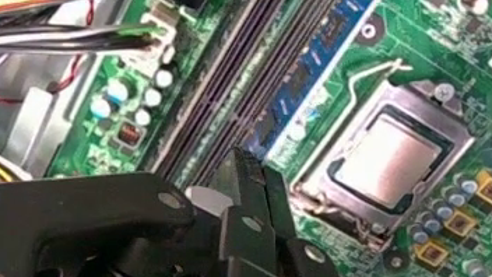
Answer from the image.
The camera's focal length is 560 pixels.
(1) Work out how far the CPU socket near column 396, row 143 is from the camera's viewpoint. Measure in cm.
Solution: Around 21.8 centimeters.
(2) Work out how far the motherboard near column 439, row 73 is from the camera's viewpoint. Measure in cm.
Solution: Around 20.9 centimeters.
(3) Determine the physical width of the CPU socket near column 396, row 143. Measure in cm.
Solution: It's about 6.5 centimeters across.
